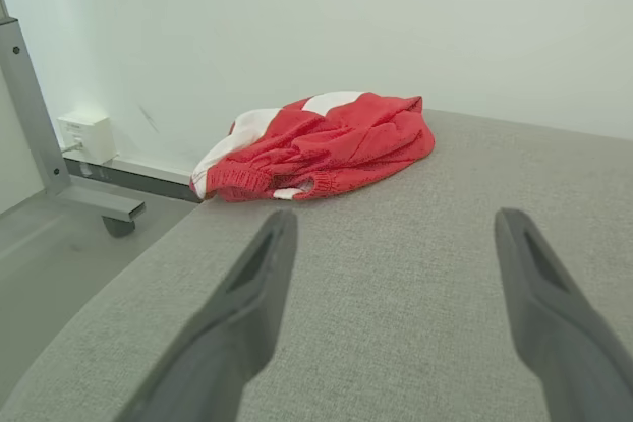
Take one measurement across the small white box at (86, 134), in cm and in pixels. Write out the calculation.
Actual span ≈ 10.1 cm
Edge pixels: (81, 112), (93, 162)
Span in pixels = sqrt((93 - 81)^2 + (162 - 112)^2) = 51 px
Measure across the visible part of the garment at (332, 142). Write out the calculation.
Actual span ≈ 20.8 cm
Edge pixels: (192, 175), (424, 122)
Span in pixels = sqrt((424 - 192)^2 + (175 - 122)^2) = 238 px
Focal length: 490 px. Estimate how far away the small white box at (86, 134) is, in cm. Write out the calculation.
Depth = focal length * actual span / span in pixels = 490 * 10.1 / 51 = 97.0 cm
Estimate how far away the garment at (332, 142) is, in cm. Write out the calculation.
Depth = focal length * actual span / span in pixels = 490 * 20.8 / 238 = 42.8 cm
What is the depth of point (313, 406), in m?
0.26
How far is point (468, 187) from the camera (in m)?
0.41
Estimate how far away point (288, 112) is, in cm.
45.6
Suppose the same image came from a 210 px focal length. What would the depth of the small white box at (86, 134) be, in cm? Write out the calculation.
Depth = focal length * actual span / span in pixels = 210 * 10.1 / 51 = 41.6 cm
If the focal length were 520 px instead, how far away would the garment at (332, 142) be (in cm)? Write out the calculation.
Depth = focal length * actual span / span in pixels = 520 * 20.8 / 238 = 45.4 cm
